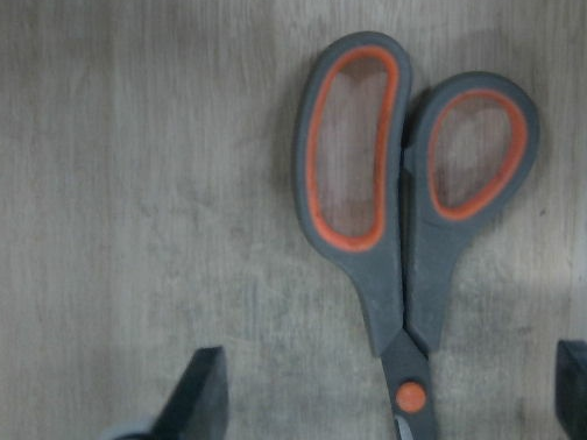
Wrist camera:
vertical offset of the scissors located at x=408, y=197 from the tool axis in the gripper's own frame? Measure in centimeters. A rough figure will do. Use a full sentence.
The up/down offset of the scissors located at x=408, y=197 from the tool axis, in the gripper frame, is 4 cm up.

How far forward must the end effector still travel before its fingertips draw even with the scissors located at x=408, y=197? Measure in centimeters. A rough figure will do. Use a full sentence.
In the gripper's forward direction, the gap from the tips to the scissors located at x=408, y=197 measures 2 cm.

